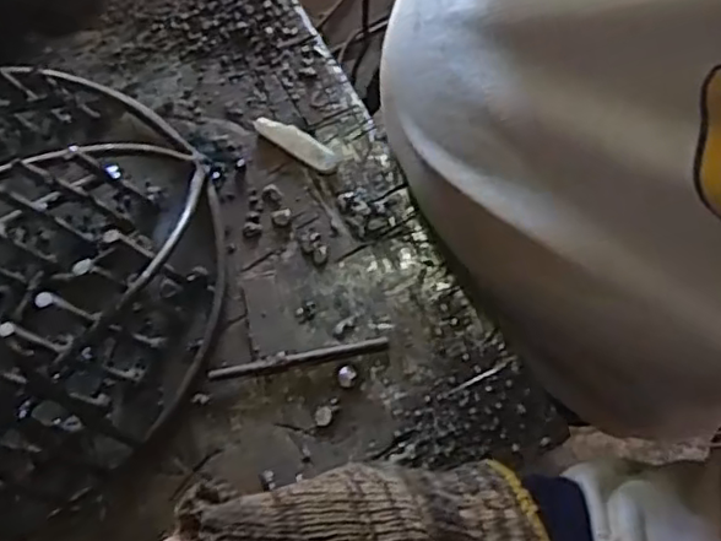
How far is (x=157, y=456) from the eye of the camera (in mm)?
344

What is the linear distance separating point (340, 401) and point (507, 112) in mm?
157

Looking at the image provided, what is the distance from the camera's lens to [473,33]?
27.1 centimetres

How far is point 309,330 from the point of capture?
0.36 metres

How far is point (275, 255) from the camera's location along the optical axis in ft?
1.21

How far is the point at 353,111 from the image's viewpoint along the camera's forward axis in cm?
38.4

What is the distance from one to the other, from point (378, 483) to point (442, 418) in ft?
0.25

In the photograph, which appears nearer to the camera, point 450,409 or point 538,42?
point 538,42

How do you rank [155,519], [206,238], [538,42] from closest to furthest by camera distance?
[538,42]
[155,519]
[206,238]

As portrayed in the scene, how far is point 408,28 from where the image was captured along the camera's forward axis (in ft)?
1.04

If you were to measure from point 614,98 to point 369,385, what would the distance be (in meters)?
0.18

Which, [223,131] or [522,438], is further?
[223,131]

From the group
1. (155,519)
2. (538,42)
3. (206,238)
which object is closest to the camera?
(538,42)

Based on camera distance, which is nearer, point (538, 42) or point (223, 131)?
point (538, 42)

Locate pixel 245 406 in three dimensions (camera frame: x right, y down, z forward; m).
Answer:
(-0.055, 0.065, 0.351)

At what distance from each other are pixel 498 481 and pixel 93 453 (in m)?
0.19

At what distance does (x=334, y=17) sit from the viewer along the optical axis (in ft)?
4.44

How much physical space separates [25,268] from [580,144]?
0.28 m

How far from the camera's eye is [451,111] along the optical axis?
0.955 ft

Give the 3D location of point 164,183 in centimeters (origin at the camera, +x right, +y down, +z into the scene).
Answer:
(-10.2, -4.5, 38.2)

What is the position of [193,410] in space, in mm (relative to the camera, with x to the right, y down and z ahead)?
(-80, 67, 350)

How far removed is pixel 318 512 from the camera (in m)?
0.26
